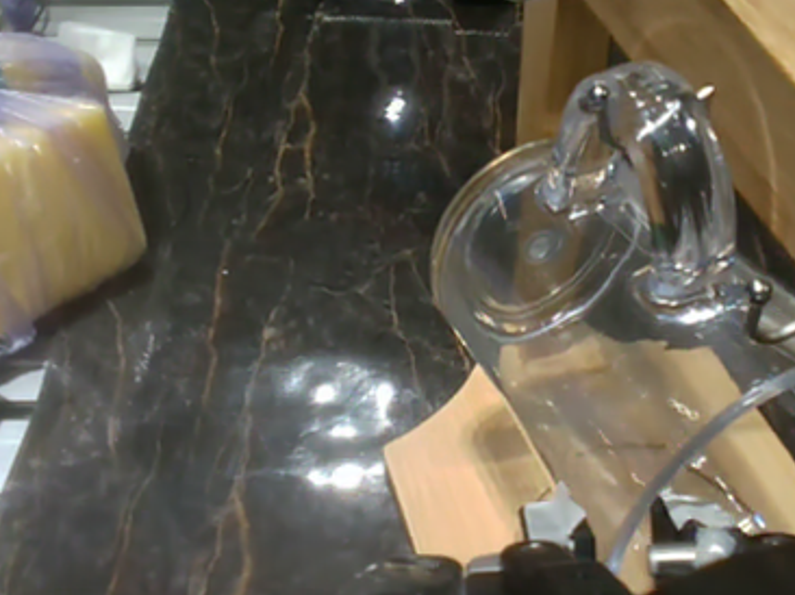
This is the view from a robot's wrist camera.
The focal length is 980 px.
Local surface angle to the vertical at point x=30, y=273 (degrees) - 3°
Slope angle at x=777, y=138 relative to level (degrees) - 87°
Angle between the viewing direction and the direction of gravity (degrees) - 43°
